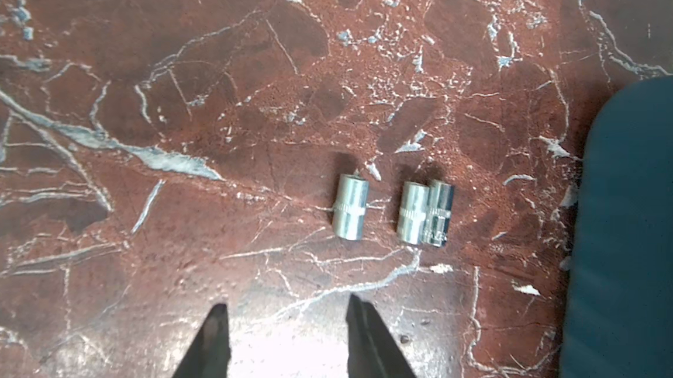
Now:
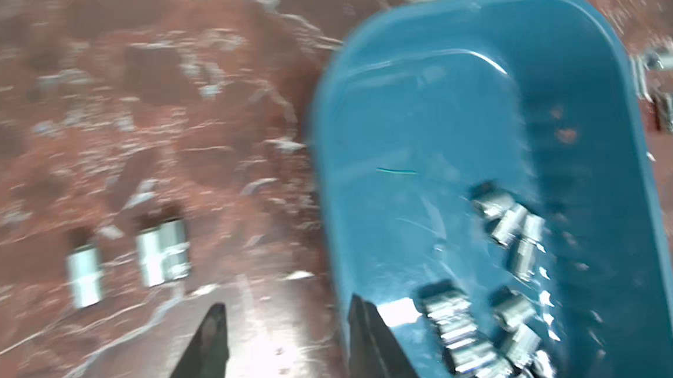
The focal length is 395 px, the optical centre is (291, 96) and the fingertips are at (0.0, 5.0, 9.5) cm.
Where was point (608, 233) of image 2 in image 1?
out of view
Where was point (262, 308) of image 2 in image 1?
[486, 310]
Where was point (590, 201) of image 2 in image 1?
out of view
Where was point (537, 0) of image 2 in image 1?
out of view
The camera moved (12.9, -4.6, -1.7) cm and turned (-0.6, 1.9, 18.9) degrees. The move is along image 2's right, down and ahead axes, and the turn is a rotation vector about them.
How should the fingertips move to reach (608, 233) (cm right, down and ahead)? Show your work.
In image 1: out of view, so can't triangulate
Depth ≈ 21.6 cm
Right of the camera ≈ 17.5 cm
Down from the camera ≈ 7.0 cm
Offset = (right, down, depth) − fingertips = (17.5, 7.0, 21.6) − (0.0, 5.0, 9.5) = (17.5, 2.0, 12.1) cm
Is that point where the fingertips would close? no
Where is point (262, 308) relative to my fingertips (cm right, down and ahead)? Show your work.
In image 1: (486, 310)
Lens distortion: small
Corrected for the turn = (486, 310) rotated by (0.6, -1.9, -18.9) degrees = (526, 230)
Disparity in x = 526 − 262 = 264 px
Pixels from centre = 526 − 291 = 235 px
Depth = (focal length × move right − pixels from centre × move ahead) ÷ disparity = (395 × 12.9 − 235 × (-1.7)) ÷ 264 = (5095.5 − (-399.5)) ÷ 264 = 5495 ÷ 264 = 20.8 cm
Right of the camera ≈ -1.5 cm
Down from the camera ≈ 10.5 cm
Offset = (right, down, depth) − fingertips = (-1.5, 10.5, 20.8) − (0.0, 5.0, 9.5) = (-1.5, 5.5, 11.3) cm
Is that point where the fingertips would close? no
